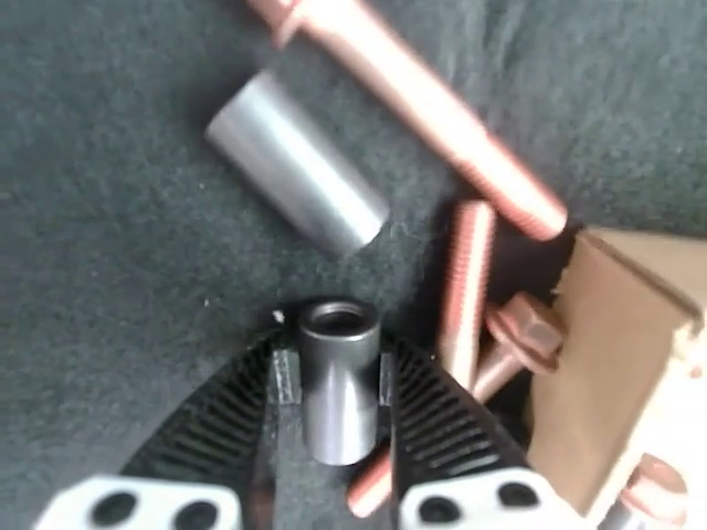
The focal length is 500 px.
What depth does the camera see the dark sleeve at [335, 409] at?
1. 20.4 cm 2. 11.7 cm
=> 2.
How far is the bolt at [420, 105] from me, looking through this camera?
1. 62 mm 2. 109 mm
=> 2.
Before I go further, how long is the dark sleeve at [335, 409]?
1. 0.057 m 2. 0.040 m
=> 2.
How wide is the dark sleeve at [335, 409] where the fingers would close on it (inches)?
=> 0.7 in
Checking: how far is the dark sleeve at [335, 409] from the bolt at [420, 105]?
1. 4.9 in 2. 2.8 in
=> 2.
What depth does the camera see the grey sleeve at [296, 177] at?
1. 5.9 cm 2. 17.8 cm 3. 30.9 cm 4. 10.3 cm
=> 4.
